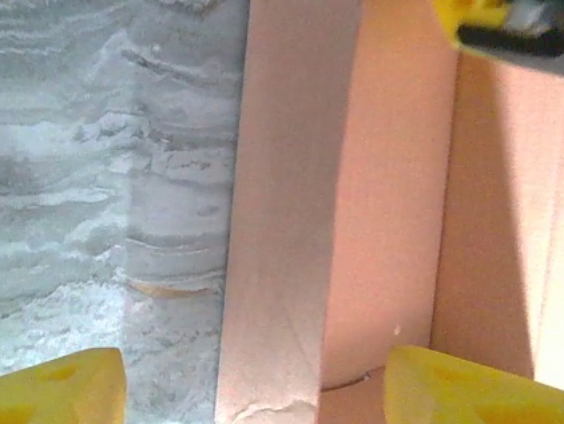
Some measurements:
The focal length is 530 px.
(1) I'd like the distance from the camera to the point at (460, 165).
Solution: 20.0 cm.
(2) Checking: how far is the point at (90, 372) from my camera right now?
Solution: 7.8 cm.
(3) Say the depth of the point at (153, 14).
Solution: 12.2 cm.
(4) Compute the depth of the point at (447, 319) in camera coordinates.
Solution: 21.0 cm.
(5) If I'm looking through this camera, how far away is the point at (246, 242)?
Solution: 13.8 cm.
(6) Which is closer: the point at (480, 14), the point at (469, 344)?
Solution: The point at (480, 14).
